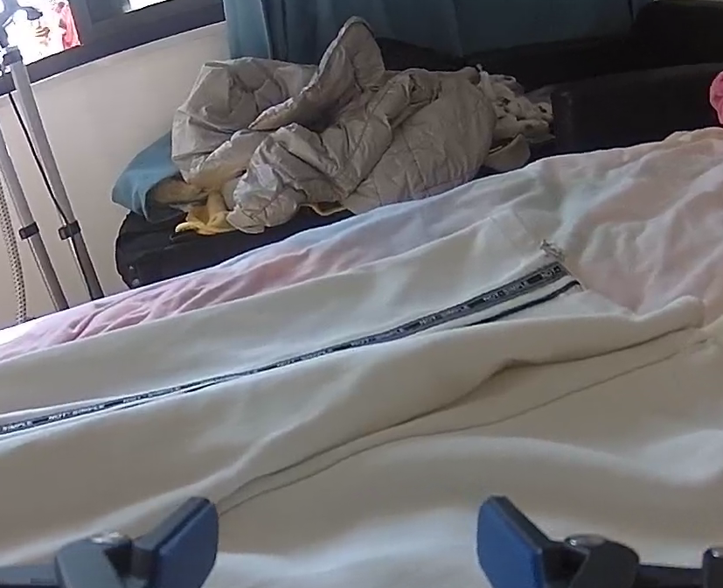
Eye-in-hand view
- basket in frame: no
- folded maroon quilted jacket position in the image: not in the image
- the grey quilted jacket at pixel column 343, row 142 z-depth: 1.19 metres
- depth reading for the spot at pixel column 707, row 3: 1.37 metres
